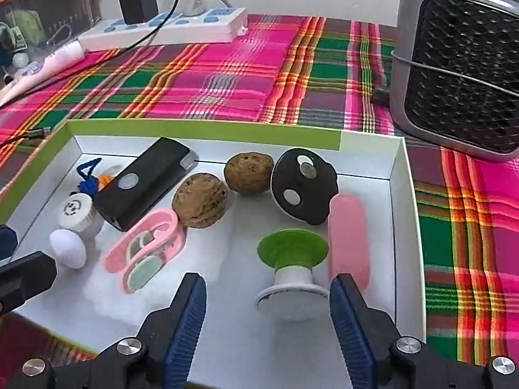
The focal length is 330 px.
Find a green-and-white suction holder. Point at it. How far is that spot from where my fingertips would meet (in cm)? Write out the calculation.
Where the fingertips would meet: at (267, 289), depth ≈ 12.9 cm
Green-and-white suction holder: at (292, 251), depth ≈ 14.2 cm
Ahead = object depth - fingertip depth = 14.2 - 12.9 = 1.3 cm
Right of the fingertips ≈ 1.1 cm
Down from the fingertips ≈ -1.4 cm
Straight-line distance = sqrt(ahead^2 + right^2 + down^2) = sqrt(1.3^2 + 1.1^2 + (-1.4)^2) = 2.2 cm
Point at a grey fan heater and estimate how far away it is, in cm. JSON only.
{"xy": [479, 43], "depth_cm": 15.7}
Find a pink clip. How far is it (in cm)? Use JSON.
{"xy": [160, 237], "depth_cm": 16.4}
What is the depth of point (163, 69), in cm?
33.5
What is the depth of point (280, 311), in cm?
13.9
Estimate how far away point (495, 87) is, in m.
0.165
